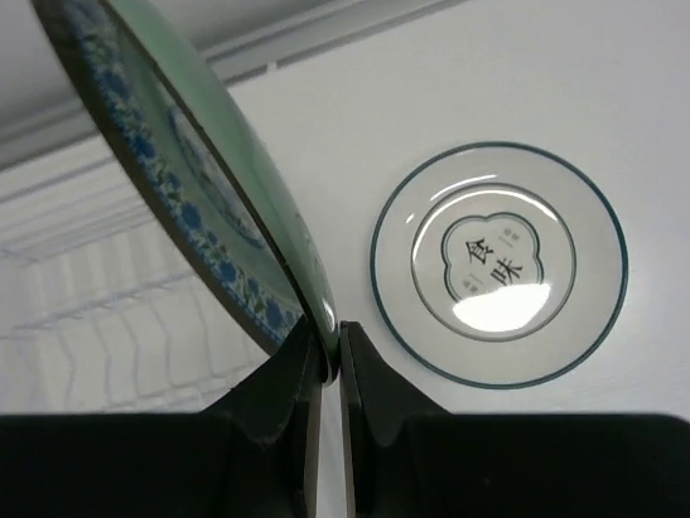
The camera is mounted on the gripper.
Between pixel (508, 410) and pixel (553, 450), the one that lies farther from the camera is pixel (508, 410).
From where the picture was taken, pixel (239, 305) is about 191 mm away.
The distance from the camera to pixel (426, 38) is 459 mm.
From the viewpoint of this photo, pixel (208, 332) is 450 mm away.
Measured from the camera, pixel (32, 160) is 501 mm away.
